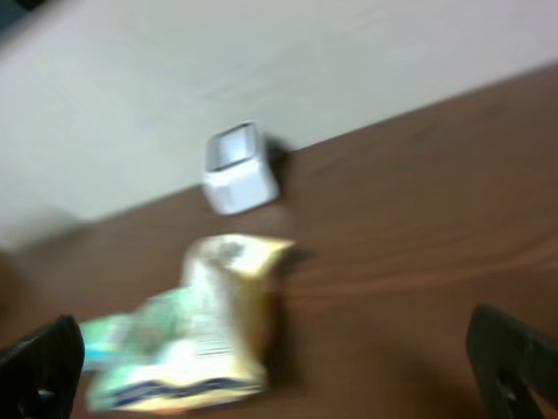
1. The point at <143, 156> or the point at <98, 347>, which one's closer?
The point at <98, 347>.
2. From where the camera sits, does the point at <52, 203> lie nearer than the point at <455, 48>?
No.
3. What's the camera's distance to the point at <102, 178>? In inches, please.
29.4 inches.
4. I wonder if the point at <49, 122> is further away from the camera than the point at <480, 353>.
Yes.
